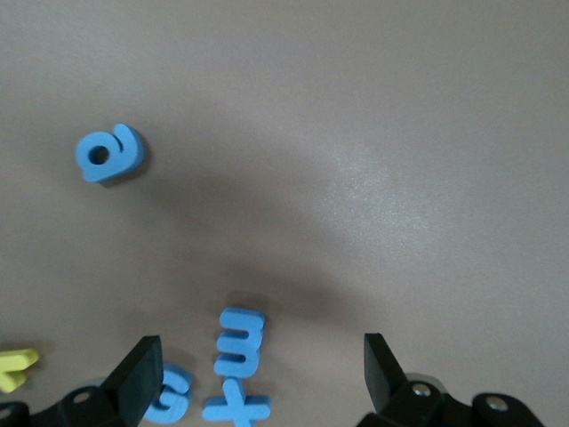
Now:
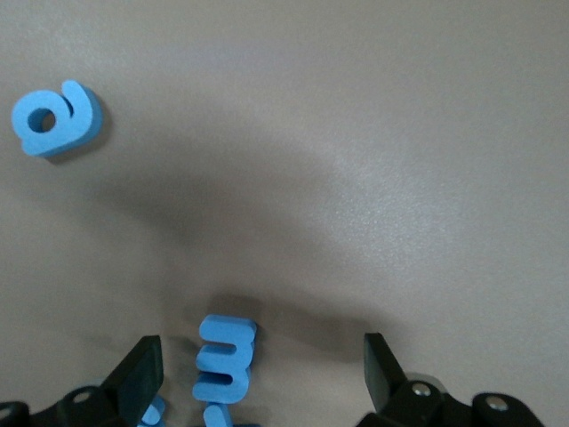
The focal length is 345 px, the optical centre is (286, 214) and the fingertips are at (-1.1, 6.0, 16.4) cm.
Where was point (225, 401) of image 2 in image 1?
[240, 376]
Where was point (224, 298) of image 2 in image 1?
[239, 294]
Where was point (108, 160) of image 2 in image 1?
[147, 183]
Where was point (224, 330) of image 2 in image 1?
[239, 320]
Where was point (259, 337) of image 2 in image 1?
[268, 325]
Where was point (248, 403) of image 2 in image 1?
[258, 377]
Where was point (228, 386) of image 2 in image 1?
[242, 364]
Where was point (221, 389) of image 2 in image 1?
[237, 366]
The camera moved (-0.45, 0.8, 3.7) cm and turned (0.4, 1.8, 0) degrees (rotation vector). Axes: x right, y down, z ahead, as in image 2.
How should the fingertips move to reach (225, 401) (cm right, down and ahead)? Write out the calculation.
Match in image 1: (240, 376)
Lens distortion: small, but the point shifts too little to triangulate reliably
Estimated depth ≈ 14.8 cm
Right of the camera = (x - centre x) × depth / focal length = (225 - 286) × 14.8 / 345 = -2.6 cm
Down from the camera = (y - centre y) × depth / focal length = (401 - 214) × 14.8 / 345 = 8.0 cm
From the fingertips = (right, down, depth) - fingertips = (-2.6, 8.0, 14.8) - (-1.1, 6.0, 16.4) = (-1.5, 2.0, -1.6) cm
Between the fingers? no
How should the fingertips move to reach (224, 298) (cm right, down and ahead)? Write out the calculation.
Match in image 1: (239, 294)
Lens distortion: small
With the camera's turn undone = (239, 294) rotated by (-0.4, -1.8, 0) degrees = (228, 297)
Parallax in x = 228 - 224 = 4 px, too small to triangulate
Estimated depth ≈ 15.1 cm
Right of the camera = (x - centre x) × depth / focal length = (224 - 286) × 15.1 / 345 = -2.7 cm
Down from the camera = (y - centre y) × depth / focal length = (298 - 214) × 15.1 / 345 = 3.7 cm
From the fingertips = (right, down, depth) - fingertips = (-2.7, 3.7, 15.1) - (-1.1, 6.0, 16.4) = (-1.6, -2.3, -1.3) cm
Between the fingers? no
